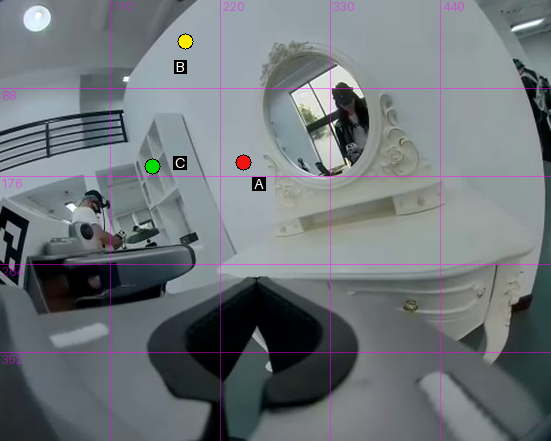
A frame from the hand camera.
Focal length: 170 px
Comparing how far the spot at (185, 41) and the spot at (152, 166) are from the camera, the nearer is the spot at (185, 41).
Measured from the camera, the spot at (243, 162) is 3.1 ft away.
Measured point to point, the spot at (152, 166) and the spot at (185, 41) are 3.7 ft apart.
